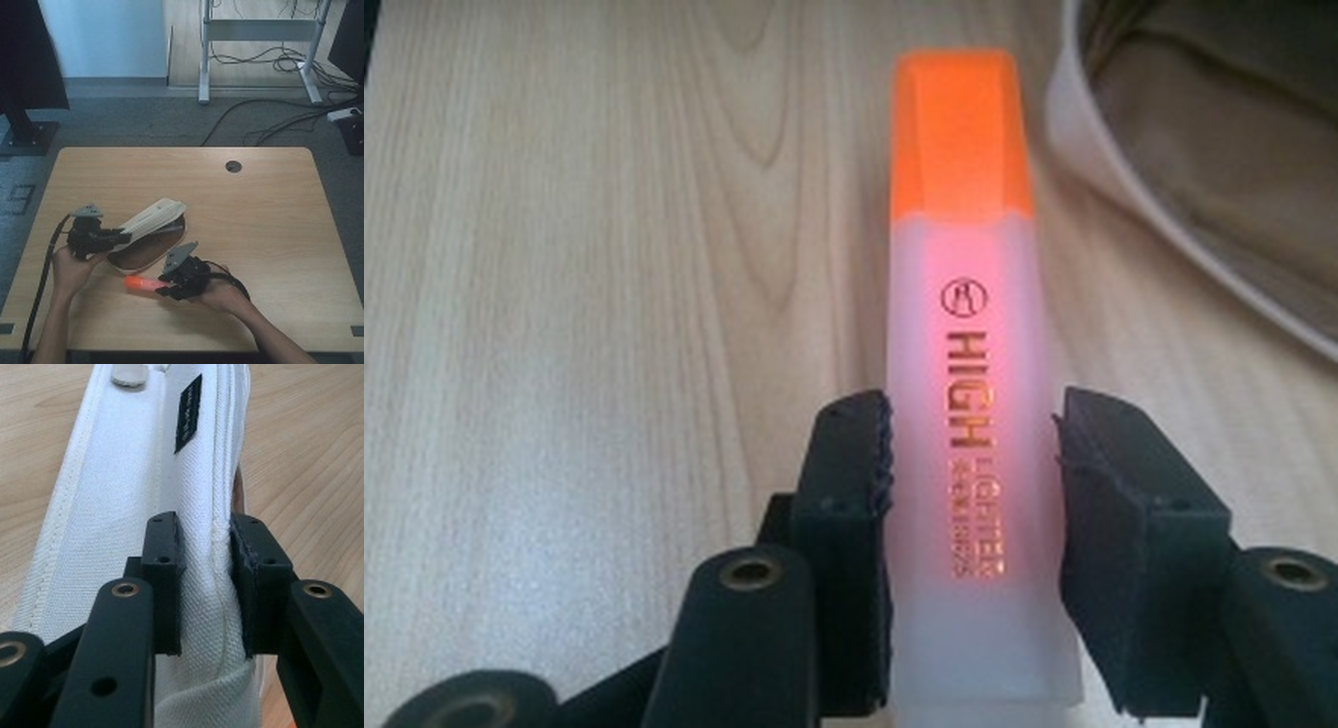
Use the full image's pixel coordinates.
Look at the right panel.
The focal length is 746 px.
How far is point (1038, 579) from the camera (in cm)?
8.7
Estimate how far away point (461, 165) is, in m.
0.174
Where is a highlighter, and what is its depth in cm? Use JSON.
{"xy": [963, 220], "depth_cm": 11.0}
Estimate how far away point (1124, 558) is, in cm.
7.2
